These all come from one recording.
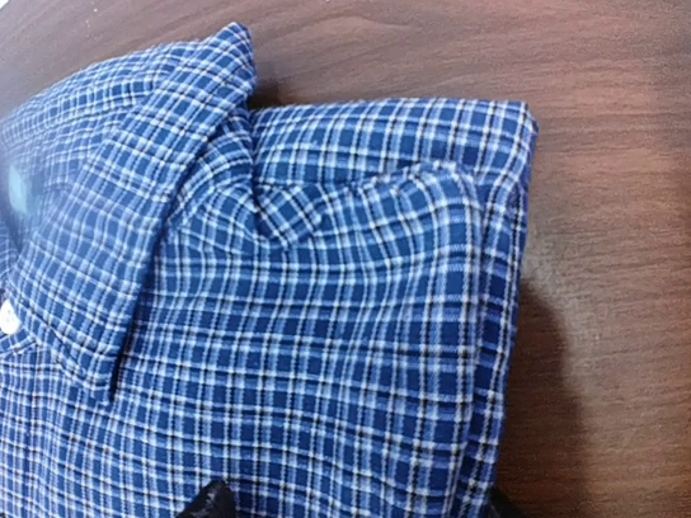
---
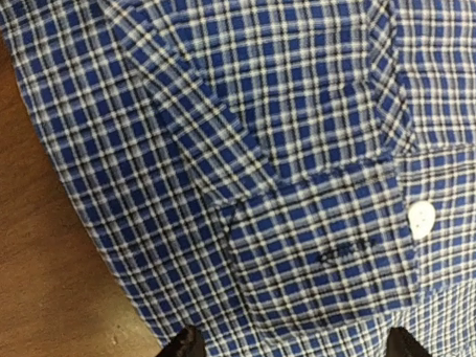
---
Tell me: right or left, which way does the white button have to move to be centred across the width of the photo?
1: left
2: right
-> 1
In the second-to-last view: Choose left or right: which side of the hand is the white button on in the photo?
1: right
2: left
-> 2
